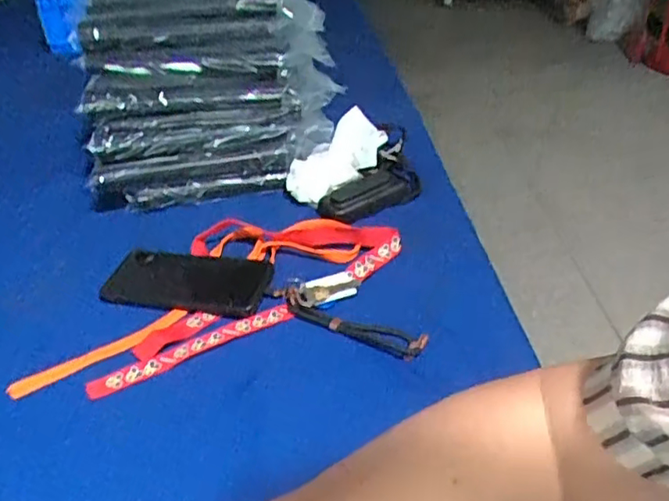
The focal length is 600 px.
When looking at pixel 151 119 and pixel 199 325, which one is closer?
pixel 199 325

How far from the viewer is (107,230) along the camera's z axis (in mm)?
720

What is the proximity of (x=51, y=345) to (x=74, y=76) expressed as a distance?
0.327m

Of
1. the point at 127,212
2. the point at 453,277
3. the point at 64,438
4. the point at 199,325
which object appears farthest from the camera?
the point at 127,212

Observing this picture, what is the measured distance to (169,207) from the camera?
75.8 centimetres

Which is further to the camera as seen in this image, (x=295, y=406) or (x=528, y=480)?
(x=295, y=406)

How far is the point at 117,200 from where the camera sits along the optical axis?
2.396 feet

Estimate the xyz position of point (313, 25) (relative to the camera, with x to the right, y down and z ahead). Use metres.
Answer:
(-0.026, -0.280, 0.749)

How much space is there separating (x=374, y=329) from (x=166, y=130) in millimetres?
377

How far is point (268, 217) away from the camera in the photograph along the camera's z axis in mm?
780

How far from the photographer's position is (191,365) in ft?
1.763

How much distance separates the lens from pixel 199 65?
2.353 feet

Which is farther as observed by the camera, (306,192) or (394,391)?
(306,192)

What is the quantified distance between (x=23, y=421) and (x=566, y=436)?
1.381 feet

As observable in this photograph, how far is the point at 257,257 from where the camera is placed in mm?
661

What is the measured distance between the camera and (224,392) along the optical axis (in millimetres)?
525

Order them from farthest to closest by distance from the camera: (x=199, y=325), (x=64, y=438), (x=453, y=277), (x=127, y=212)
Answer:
1. (x=127, y=212)
2. (x=453, y=277)
3. (x=199, y=325)
4. (x=64, y=438)

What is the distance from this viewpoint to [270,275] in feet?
2.033

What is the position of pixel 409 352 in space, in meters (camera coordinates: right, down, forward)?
(0.066, 0.090, 0.533)

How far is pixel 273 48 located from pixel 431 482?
566mm

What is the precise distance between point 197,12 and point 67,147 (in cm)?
27.8

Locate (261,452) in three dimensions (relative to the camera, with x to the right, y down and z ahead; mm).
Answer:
(-64, 177, 529)

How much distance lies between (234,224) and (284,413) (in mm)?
234
